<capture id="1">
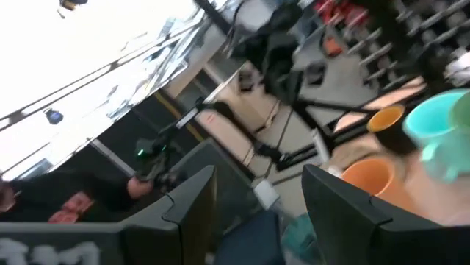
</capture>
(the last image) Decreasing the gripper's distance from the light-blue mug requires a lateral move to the right.
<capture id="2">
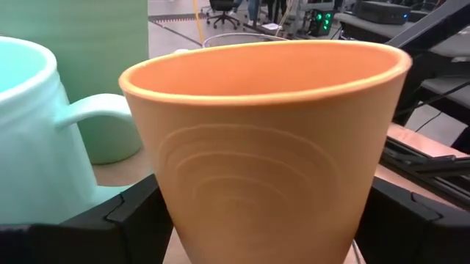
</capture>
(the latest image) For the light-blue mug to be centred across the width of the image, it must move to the right.
